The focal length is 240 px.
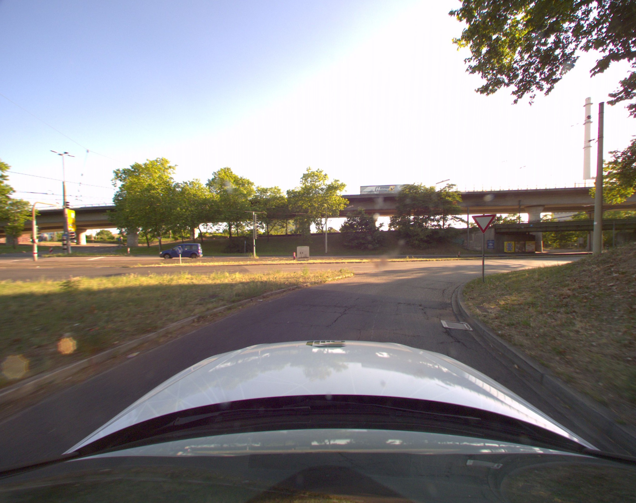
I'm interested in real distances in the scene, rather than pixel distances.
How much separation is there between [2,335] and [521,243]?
75.7 m

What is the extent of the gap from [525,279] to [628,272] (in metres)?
3.34

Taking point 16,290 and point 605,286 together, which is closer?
point 605,286

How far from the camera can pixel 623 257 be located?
6601 millimetres

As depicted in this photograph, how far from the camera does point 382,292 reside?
8662 mm

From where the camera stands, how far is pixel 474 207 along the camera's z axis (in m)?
65.8

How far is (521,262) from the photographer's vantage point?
86.9 feet

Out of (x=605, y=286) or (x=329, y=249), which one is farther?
(x=329, y=249)

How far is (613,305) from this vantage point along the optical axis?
4.54 meters

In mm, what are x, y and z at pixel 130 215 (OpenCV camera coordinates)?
(-34304, -6149, 42587)

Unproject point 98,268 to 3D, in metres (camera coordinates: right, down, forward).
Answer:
(-15.16, 1.23, 16.07)

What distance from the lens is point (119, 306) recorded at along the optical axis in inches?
215

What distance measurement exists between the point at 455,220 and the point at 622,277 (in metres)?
55.2

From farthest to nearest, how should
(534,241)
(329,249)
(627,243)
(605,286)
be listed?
(534,241) > (329,249) > (627,243) > (605,286)

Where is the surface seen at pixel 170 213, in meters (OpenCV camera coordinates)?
(-25.50, -6.10, 39.90)

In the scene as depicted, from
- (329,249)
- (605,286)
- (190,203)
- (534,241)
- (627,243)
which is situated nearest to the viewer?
(605,286)

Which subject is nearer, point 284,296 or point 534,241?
point 284,296

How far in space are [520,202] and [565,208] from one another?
25.5m

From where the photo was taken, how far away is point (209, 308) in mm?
5597

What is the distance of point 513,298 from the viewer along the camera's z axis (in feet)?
20.9

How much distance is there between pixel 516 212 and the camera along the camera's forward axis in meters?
76.3

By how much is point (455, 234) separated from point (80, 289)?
6287cm

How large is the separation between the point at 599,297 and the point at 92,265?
87.9 ft
